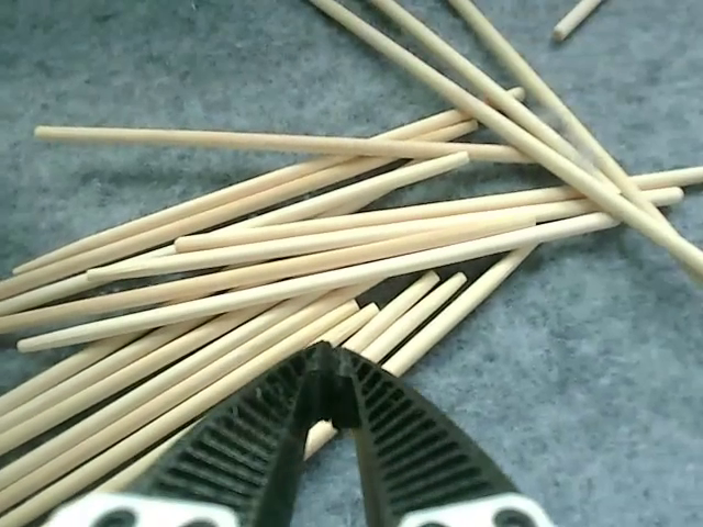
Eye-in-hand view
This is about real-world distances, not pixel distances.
Q: Any idea how far pixel x=208, y=447 is from pixel x=231, y=267?
A: That's roughly 8.1 centimeters.
Q: Any idea how far pixel x=392, y=259 is from the chopsticks located at x=330, y=236?
A: That's roughly 2.1 centimeters.
Q: Any idea how far pixel x=427, y=169 is from pixel x=99, y=471?
A: That's roughly 13.4 centimeters.
Q: Any idea how far pixel x=521, y=120 is from pixel x=243, y=345?
A: That's roughly 11.6 centimeters.
